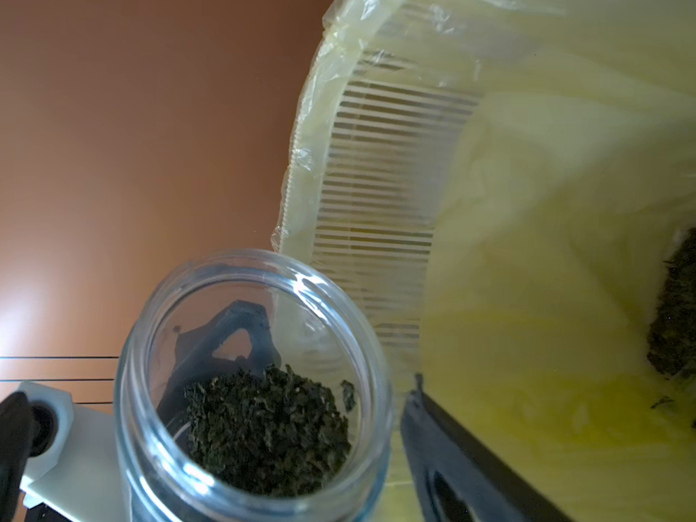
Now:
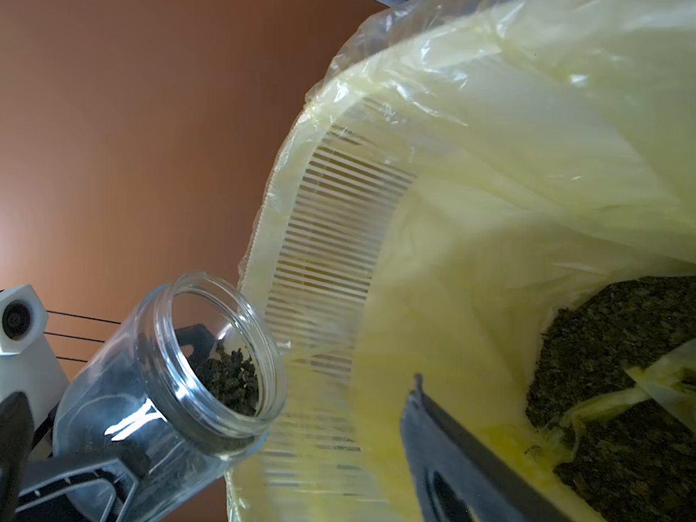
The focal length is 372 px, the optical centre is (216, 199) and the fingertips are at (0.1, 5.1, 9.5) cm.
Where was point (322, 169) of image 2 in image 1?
[357, 109]
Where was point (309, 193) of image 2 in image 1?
[344, 141]
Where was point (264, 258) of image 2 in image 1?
[300, 226]
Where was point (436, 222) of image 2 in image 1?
[514, 150]
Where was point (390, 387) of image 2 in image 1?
[469, 349]
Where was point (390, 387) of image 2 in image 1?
[470, 349]
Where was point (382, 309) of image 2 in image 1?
[452, 263]
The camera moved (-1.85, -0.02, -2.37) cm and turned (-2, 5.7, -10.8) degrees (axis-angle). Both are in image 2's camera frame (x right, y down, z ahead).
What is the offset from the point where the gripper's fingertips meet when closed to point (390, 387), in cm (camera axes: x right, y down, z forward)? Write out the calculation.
In image 1: (469, 349)
Lens distortion: small, but non-square pixels can throw off triangulation
Estimated depth: about 29.0 cm
Right of the camera: about 13.6 cm
Down from the camera: about 13.6 cm
From the fingertips = (right, down, depth) - fingertips = (13.6, 13.6, 29.0) - (0.1, 5.1, 9.5) = (13.5, 8.5, 19.5) cm
Between the fingers? no
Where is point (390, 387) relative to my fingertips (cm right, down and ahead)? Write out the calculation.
In image 1: (470, 349)
Lens distortion: small, but non-square pixels can throw off triangulation
Estimated depth: about 29.0 cm
Right of the camera: about 13.7 cm
Down from the camera: about 13.7 cm
From the fingertips = (right, down, depth) - fingertips = (13.7, 13.7, 29.0) - (0.1, 5.1, 9.5) = (13.6, 8.6, 19.5) cm
Between the fingers? no
